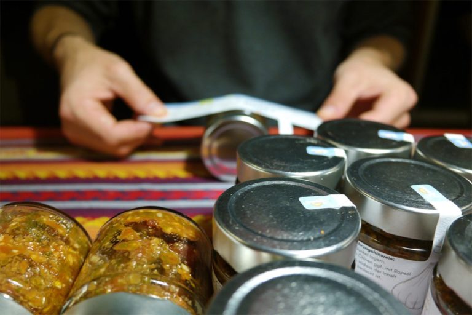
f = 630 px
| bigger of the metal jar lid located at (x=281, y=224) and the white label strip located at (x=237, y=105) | the white label strip |
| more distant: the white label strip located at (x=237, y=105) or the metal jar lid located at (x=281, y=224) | the white label strip |
